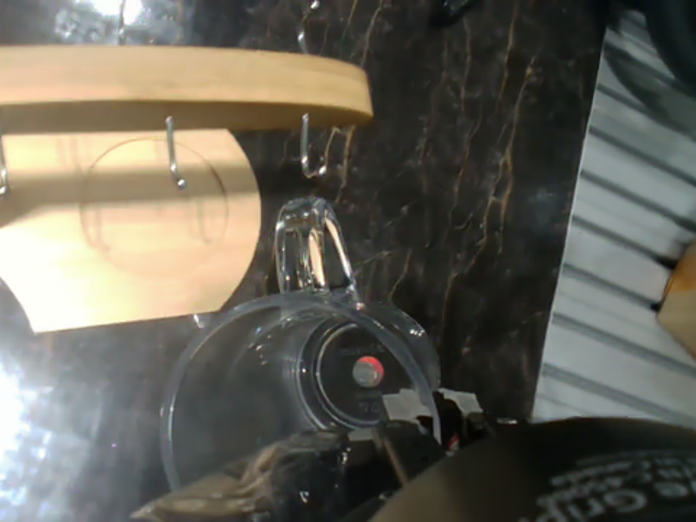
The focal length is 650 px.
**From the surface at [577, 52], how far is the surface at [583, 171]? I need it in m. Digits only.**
0.114

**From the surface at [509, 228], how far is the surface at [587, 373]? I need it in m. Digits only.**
0.141

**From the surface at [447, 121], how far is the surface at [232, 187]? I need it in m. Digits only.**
0.199

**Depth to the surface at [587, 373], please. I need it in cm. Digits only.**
57.2

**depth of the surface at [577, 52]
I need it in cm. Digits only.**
62.6

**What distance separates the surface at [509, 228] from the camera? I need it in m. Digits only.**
0.561

